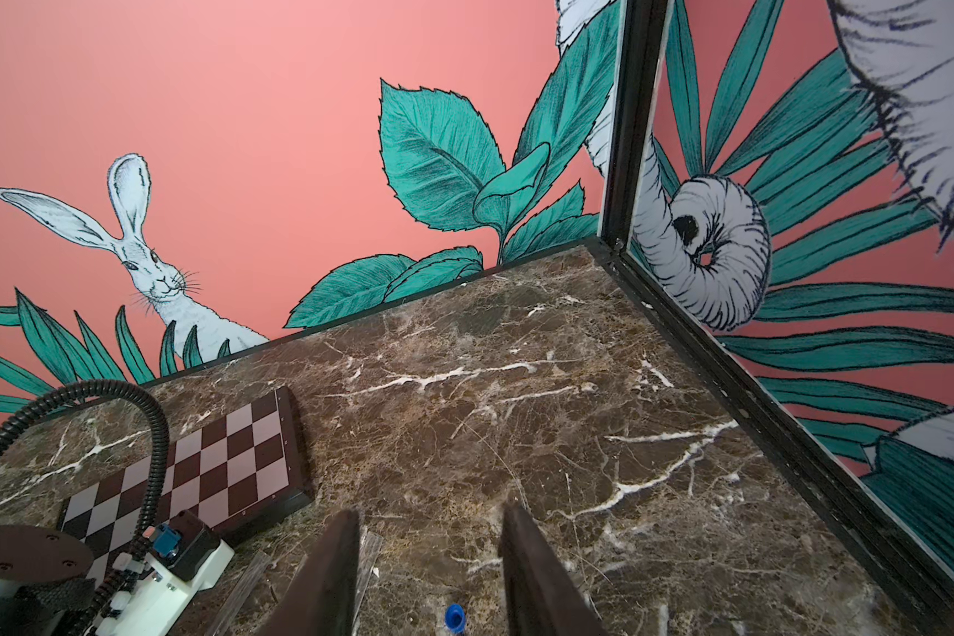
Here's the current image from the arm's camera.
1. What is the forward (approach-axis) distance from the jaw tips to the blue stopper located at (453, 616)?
105 millimeters
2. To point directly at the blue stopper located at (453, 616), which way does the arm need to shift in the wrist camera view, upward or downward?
down
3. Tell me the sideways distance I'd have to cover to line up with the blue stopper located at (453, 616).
22 millimeters right
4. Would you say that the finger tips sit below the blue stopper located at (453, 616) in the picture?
no
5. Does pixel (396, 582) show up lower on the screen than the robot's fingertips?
yes
